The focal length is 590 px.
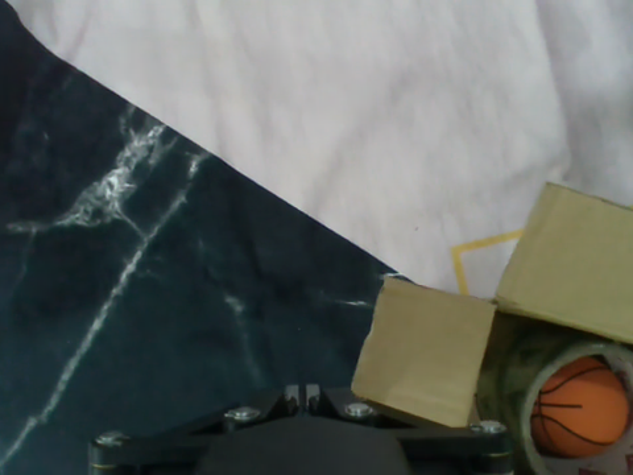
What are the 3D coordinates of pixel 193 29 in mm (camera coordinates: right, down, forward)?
(-82, -138, 395)

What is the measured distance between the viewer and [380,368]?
9.53 inches

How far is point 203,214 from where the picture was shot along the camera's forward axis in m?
0.39

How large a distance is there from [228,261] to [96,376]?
0.373 feet

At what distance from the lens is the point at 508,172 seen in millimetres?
395

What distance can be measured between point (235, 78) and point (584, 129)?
0.767 ft

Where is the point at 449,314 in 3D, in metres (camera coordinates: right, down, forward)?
(0.055, 0.032, 0.246)

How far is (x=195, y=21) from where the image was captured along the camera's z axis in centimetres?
39.5

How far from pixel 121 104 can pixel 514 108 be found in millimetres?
260

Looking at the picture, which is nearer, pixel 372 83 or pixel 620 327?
pixel 620 327

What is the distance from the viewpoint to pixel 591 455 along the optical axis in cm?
35.0

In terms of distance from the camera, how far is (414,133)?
0.40m

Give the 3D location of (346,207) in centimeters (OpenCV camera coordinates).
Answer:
(2.0, -2.0, 39.5)

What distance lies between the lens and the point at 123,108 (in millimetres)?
394

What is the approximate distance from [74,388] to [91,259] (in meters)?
0.09

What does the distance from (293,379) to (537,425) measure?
0.15 m

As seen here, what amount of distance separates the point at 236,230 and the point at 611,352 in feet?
0.77

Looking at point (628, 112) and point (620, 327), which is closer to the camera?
point (620, 327)

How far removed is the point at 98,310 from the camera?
39.1cm

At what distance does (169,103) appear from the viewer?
15.52 inches
